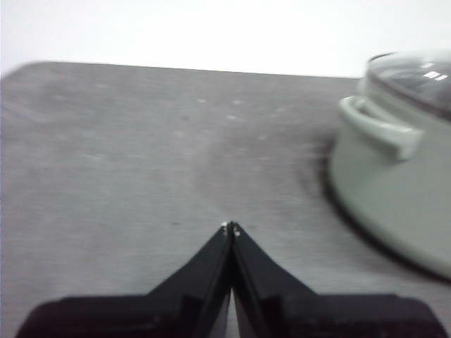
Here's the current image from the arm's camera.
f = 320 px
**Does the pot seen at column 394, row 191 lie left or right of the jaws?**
That's right.

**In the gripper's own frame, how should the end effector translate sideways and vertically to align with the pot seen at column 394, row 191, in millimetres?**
Move 133mm to the right and 37mm down.

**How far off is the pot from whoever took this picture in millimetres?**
Its depth is about 262mm.

